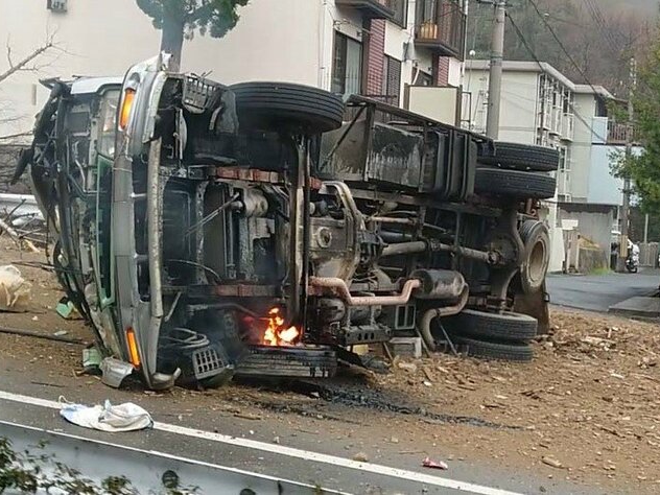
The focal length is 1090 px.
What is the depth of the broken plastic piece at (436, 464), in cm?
595.3
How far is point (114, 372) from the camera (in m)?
7.074
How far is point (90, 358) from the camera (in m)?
7.582
